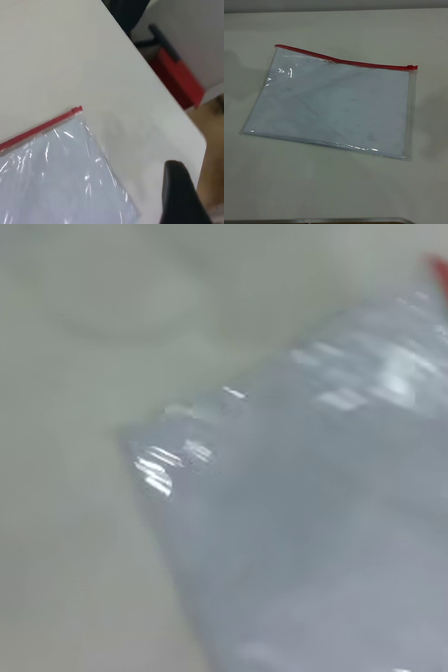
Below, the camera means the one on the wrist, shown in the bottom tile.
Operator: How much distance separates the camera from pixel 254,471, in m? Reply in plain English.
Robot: I'd say 0.652 m.
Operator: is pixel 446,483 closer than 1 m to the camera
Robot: Yes
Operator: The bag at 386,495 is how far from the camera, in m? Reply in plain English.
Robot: Looks like 0.634 m.
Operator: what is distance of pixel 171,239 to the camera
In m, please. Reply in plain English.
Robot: Somewhere near 0.727 m.
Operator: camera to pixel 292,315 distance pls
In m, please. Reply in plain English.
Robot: Its depth is about 0.691 m.
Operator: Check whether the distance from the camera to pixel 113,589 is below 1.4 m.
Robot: Yes
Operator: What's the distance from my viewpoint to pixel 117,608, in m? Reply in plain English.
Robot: I'd estimate 0.637 m.
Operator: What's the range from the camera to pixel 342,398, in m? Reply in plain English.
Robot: It's 0.660 m away.
